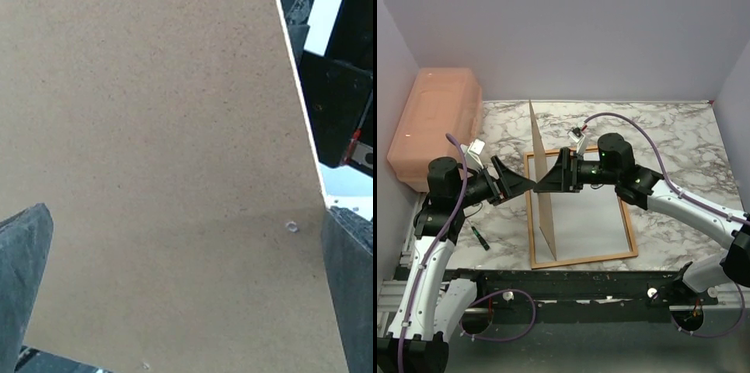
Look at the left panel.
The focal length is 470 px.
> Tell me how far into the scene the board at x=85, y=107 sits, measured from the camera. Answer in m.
0.179 metres
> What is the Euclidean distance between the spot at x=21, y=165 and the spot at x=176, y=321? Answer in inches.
4.1 inches
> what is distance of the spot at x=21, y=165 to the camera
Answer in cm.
22.5 centimetres
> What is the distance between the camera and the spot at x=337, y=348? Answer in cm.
16.8 centimetres
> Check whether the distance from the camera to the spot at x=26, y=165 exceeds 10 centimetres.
Yes
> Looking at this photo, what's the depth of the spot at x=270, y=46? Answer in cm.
12.5 centimetres
